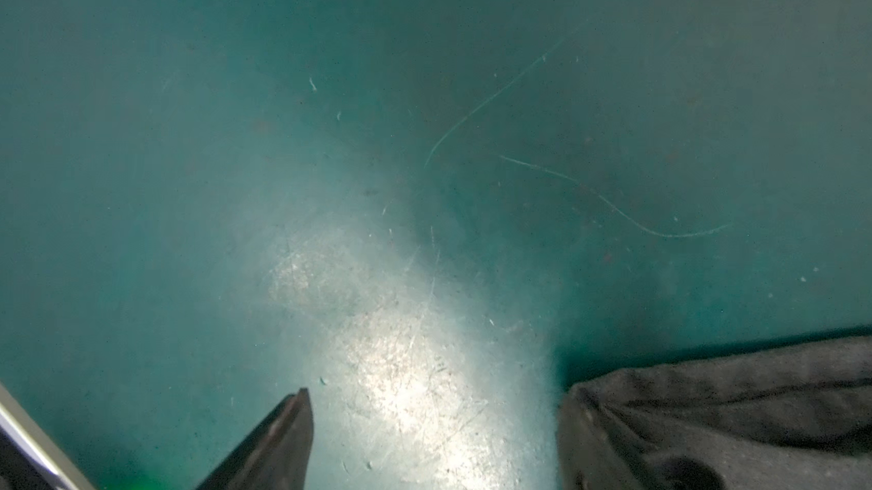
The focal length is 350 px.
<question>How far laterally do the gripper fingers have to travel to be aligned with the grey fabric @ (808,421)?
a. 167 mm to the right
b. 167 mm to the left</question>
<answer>a.</answer>
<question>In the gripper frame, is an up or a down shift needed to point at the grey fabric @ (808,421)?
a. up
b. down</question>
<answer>b.</answer>
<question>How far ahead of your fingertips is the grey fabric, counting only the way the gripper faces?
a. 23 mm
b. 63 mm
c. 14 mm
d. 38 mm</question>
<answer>d.</answer>
